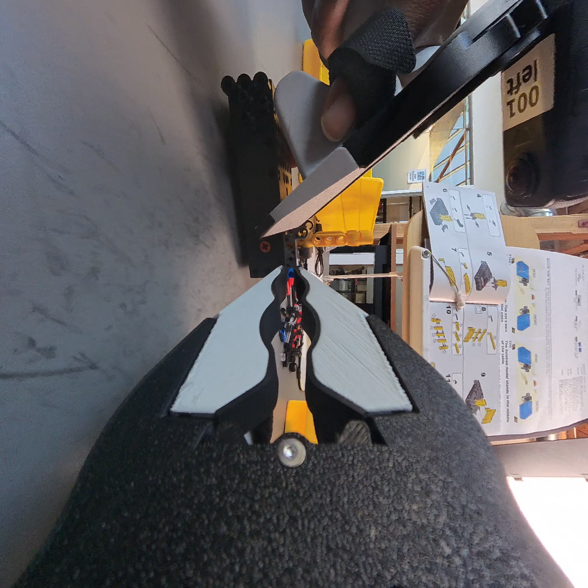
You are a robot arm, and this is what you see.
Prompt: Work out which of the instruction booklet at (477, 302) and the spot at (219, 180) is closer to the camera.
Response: the spot at (219, 180)

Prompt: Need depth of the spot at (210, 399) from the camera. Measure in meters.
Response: 0.066 meters

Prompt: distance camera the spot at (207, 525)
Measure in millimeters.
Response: 42 millimeters

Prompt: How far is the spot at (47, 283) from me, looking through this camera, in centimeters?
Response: 6.1 centimeters

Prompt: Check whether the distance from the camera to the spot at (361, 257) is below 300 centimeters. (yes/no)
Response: no

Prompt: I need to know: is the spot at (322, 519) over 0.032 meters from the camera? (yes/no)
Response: yes

